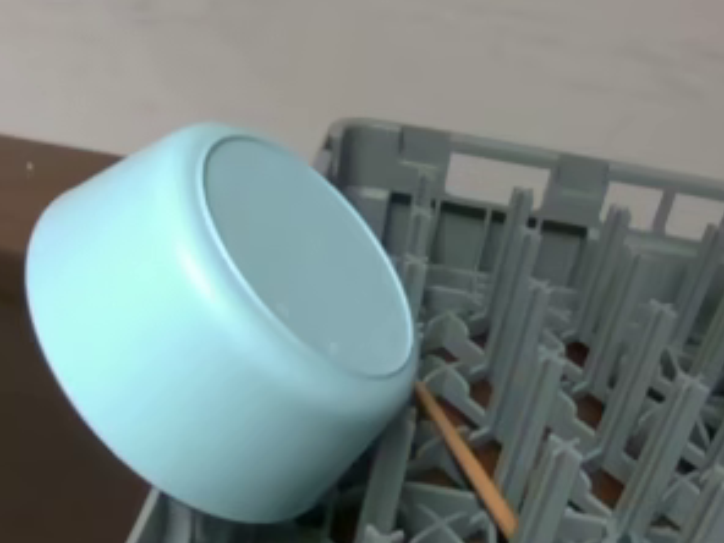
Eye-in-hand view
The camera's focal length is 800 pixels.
So how far away from us is the point at x=424, y=248 in this picture (centimetres)?
Answer:
About 49.4 cm.
Estimate depth: the point at x=495, y=483. [centimetres]
Answer:
The depth is 32.6 cm.
How much distance separates the camera from the point at x=33, y=89 (centimetres)?
Answer:
61.1 cm from the camera.
what is distance of the point at x=277, y=439 to the camera
[centimetres]
Answer:
Around 19.1 cm.
Which of these is closer to the viewer: the point at x=492, y=424 or the point at x=99, y=267?
Answer:
It looks like the point at x=99, y=267 is nearer.
Estimate how far from the lens the point at x=106, y=380 is. [centimetres]
Answer:
The point at x=106, y=380 sits about 18.4 cm away.
